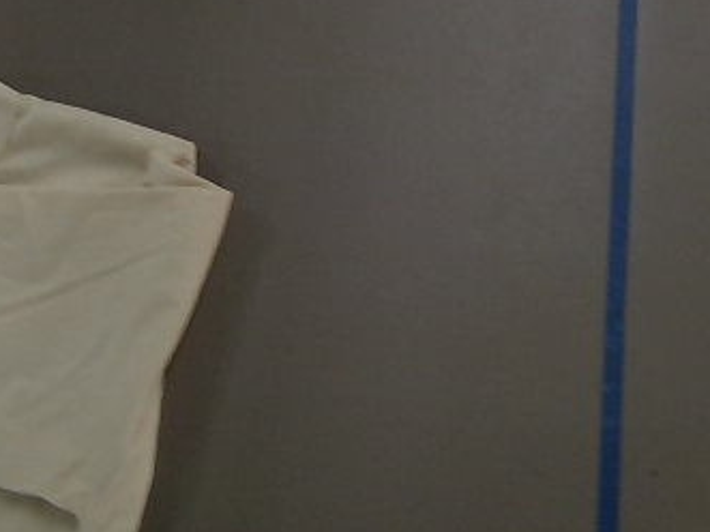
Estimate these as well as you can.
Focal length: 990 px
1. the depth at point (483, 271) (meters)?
0.486 m
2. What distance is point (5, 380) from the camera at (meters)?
0.469 m
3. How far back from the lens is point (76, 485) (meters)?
0.455 m
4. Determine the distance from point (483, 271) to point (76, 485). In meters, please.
0.215 m
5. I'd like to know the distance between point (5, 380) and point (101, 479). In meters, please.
0.066 m
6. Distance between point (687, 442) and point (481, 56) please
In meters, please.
0.217 m
